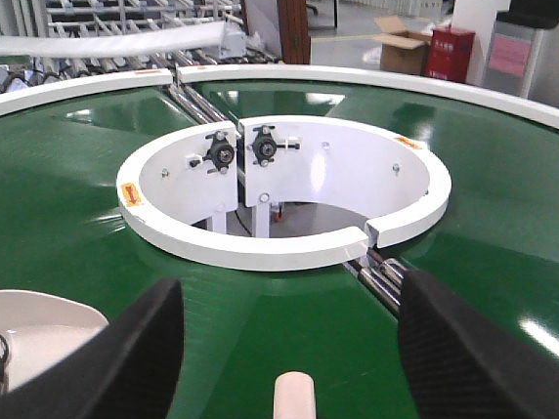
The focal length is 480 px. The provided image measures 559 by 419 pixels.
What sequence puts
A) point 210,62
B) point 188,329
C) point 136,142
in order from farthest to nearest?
point 210,62 → point 136,142 → point 188,329

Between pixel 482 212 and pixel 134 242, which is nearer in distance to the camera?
pixel 134 242

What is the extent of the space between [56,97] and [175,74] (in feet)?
1.234

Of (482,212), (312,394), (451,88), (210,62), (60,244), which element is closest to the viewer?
(312,394)

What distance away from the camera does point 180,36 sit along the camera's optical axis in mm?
1968

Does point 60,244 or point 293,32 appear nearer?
point 60,244

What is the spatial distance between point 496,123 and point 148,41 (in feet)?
4.496

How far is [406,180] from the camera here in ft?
3.452

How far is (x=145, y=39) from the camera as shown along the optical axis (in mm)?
1979

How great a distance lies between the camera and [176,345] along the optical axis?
114 mm

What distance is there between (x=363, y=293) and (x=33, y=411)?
25.32 inches

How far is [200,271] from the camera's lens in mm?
714

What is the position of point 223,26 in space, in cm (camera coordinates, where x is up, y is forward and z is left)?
(75.5, 197.2, 23.1)

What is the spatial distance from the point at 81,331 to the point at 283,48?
1727 millimetres

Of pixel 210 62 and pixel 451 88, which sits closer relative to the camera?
pixel 451 88

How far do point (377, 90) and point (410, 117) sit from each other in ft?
0.896

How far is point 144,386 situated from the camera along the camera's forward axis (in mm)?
93

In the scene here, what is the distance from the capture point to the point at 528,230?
2.778ft

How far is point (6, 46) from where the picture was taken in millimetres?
1937

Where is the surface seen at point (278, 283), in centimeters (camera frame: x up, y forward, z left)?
(-10.6, 69.7, 0.2)

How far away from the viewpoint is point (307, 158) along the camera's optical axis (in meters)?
1.221

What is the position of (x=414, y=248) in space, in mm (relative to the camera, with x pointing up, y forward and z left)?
(-64, 791, -221)

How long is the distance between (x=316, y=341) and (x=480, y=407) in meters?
0.544
